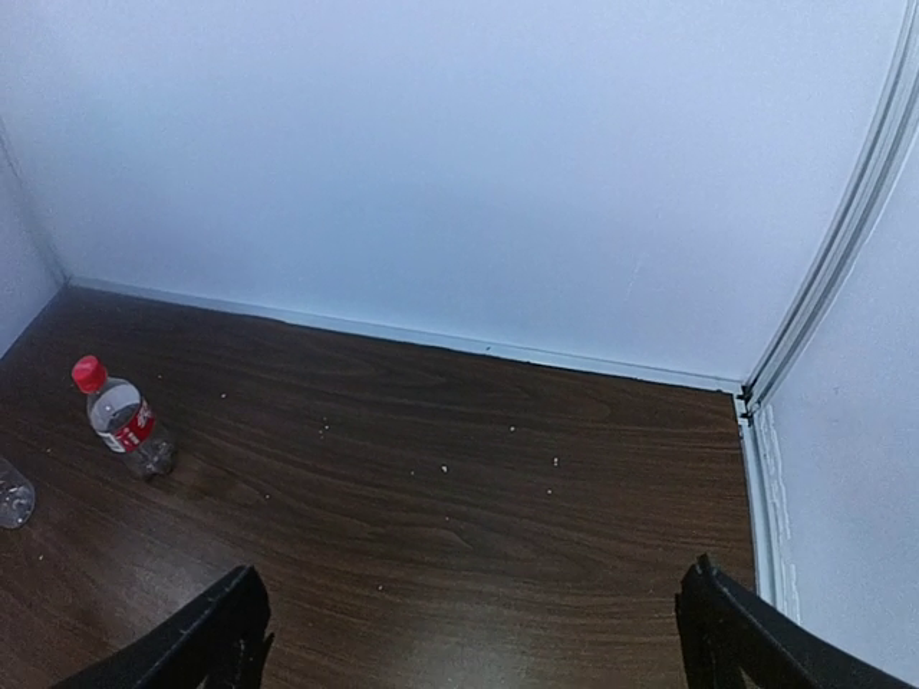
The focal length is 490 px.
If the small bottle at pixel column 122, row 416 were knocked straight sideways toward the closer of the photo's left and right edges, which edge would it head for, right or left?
Left

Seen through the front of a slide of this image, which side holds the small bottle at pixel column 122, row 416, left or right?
Left

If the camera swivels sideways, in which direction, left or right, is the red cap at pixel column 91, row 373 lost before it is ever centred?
Right

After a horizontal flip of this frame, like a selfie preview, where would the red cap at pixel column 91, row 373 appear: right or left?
Right

